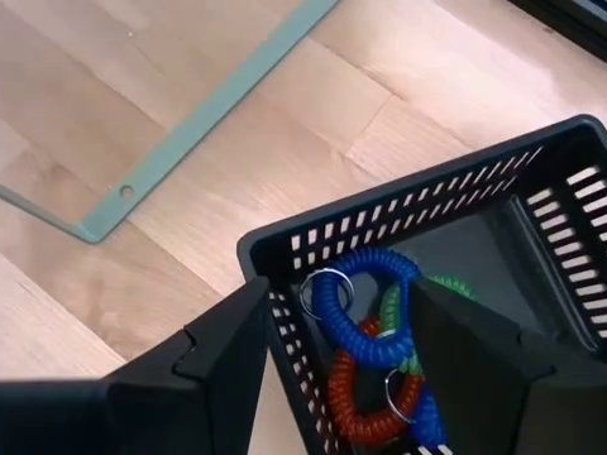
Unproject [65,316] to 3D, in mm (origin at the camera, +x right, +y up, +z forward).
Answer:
(-107, -40, 185)

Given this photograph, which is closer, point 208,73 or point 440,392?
point 440,392

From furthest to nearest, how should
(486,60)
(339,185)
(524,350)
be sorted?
(486,60), (339,185), (524,350)

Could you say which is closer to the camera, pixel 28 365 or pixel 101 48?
pixel 28 365

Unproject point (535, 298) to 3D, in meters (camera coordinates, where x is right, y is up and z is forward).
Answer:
(0.112, -0.035, 0.197)

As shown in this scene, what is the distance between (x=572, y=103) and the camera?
0.756 ft

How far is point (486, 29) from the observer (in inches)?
9.45

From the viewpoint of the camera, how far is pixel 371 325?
182mm

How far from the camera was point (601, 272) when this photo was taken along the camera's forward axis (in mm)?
179

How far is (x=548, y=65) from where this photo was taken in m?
0.236

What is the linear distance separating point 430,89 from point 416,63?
0.017 meters

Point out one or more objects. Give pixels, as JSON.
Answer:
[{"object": "black mesh basket", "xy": [560, 164]}]

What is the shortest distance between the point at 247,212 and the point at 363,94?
0.302 feet

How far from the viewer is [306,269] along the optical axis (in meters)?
0.189

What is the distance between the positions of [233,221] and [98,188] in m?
0.068

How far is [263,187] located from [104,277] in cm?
8.6

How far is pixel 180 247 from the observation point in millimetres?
196

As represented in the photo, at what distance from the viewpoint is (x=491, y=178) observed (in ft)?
0.589
